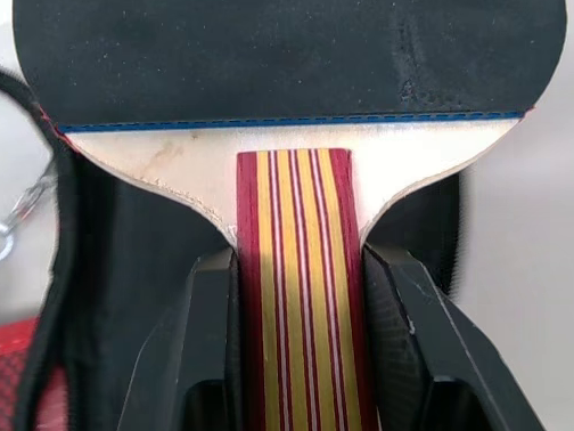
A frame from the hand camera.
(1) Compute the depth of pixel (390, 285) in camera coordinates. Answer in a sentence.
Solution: It's 7.5 cm away.
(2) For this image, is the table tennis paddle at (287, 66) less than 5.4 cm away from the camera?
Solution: No.
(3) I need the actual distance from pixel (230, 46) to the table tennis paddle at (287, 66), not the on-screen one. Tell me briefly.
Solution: 1.5 cm or so.
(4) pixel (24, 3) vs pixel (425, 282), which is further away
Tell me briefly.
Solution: Pixel (24, 3).
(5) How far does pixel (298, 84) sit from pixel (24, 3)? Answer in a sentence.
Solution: The distance is about 7.1 cm.
